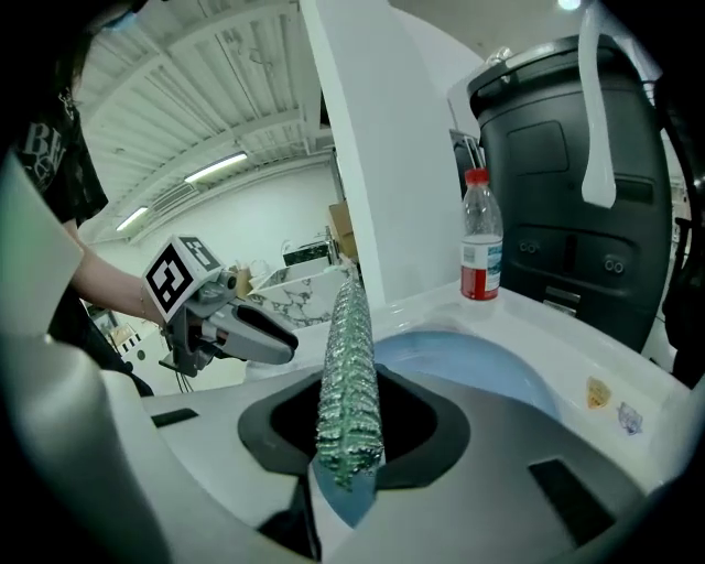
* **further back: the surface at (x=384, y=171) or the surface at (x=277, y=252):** surface at (x=277, y=252)
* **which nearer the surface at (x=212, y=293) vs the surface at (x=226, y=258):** surface at (x=212, y=293)
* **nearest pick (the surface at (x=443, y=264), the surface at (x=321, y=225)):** surface at (x=443, y=264)
